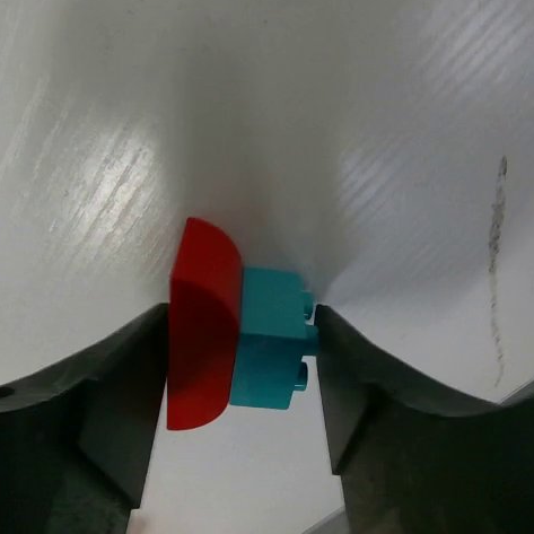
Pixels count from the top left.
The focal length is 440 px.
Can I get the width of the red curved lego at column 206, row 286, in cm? about 1.8 centimetres
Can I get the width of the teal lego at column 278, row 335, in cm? about 2.2 centimetres
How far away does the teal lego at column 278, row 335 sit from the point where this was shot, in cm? about 12.1 centimetres
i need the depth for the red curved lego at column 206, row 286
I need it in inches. about 4.5 inches
